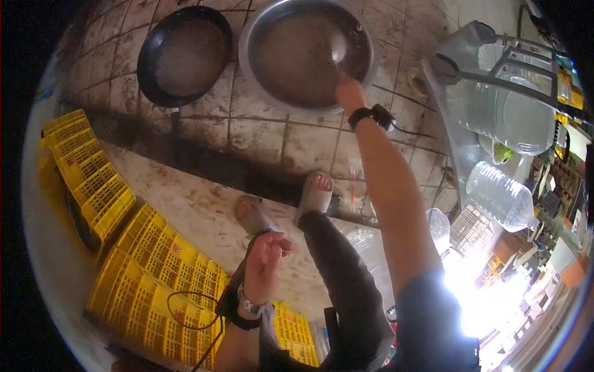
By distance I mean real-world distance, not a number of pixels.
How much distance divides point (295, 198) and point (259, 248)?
457 mm

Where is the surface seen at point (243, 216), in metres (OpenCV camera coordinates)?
(-0.264, 0.117, 0.699)

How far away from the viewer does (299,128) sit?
65.9 centimetres

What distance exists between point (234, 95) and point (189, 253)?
69.1 cm

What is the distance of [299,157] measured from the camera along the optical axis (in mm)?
709

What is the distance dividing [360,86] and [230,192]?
1.893 ft

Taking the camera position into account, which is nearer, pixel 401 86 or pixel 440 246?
pixel 440 246

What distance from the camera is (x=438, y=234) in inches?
21.63

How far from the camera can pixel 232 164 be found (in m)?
0.65

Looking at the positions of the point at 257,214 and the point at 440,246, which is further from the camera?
the point at 257,214

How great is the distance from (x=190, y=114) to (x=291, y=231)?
64.9 centimetres

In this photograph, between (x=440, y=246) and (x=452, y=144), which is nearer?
(x=440, y=246)

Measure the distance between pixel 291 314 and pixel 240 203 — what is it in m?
1.02

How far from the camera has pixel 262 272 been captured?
27.9cm

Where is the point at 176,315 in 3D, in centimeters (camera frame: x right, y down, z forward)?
(-49.1, 47.2, 43.8)

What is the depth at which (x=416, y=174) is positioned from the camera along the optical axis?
34.78 inches

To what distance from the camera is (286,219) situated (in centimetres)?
79.9

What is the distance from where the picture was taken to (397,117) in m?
0.72

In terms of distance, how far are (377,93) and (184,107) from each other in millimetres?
729

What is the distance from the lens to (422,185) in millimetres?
941

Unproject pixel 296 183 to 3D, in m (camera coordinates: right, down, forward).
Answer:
(-0.056, -0.013, 0.743)
